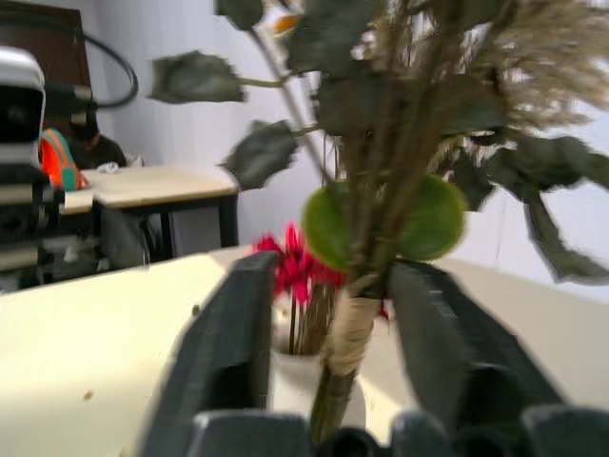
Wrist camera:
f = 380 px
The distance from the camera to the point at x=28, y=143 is 196 millimeters.
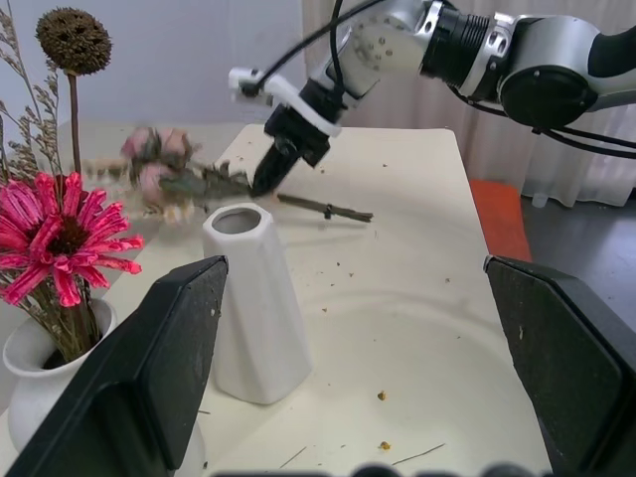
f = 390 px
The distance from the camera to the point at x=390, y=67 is 336 millimeters.
